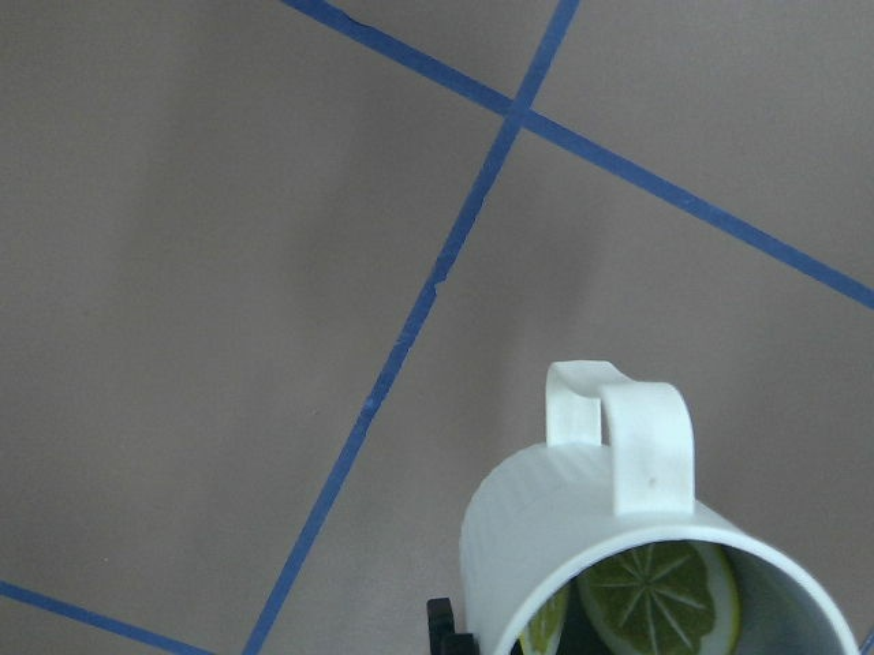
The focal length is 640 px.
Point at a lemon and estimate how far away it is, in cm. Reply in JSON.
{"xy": [663, 597], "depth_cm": 17.6}
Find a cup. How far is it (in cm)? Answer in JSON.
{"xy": [578, 498], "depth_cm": 15.1}
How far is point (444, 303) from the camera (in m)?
0.36
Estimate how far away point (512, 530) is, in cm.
15.6
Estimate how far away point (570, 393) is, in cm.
19.4
